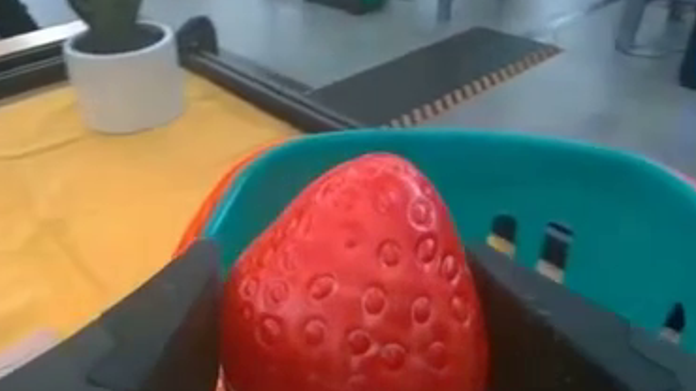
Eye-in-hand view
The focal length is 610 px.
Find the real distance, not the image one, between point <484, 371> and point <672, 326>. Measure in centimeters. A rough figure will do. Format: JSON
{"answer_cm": 24}
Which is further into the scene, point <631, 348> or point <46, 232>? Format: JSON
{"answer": "point <46, 232>"}
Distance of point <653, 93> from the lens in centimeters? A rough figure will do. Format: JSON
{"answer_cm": 257}
